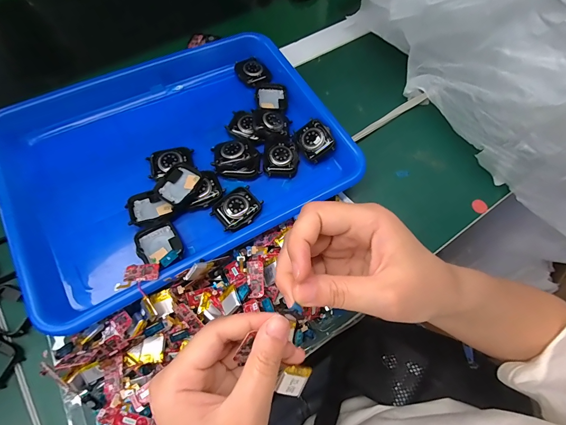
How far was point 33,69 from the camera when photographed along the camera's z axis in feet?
3.445

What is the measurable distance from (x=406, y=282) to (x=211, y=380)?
12.5 centimetres

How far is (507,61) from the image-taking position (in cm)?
32.1

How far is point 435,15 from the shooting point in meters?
0.329

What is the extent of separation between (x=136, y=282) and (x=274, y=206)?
142mm

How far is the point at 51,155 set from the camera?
12.50 inches

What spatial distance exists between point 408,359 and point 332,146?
0.878 ft

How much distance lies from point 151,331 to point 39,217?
160mm

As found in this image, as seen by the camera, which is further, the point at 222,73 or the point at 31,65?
the point at 31,65

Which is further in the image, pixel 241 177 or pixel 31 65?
pixel 31 65

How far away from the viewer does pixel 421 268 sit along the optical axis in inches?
7.35

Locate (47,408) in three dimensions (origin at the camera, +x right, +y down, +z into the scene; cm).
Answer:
(-19.3, 16.0, 25.9)

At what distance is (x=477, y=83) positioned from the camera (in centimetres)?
34.5

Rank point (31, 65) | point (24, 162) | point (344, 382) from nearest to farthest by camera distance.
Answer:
1. point (24, 162)
2. point (344, 382)
3. point (31, 65)

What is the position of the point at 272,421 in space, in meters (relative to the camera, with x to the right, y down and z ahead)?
(-0.013, 0.267, 0.407)

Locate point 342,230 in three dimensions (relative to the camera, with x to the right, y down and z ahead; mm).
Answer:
(35, 11, 187)

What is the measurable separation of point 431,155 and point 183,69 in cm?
31.2

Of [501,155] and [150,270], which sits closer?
[150,270]

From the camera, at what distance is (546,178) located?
336mm

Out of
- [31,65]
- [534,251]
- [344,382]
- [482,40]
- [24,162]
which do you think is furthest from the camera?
[31,65]

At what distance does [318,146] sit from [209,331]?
0.225m

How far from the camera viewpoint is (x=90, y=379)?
0.807 ft

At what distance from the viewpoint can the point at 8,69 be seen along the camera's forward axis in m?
1.016
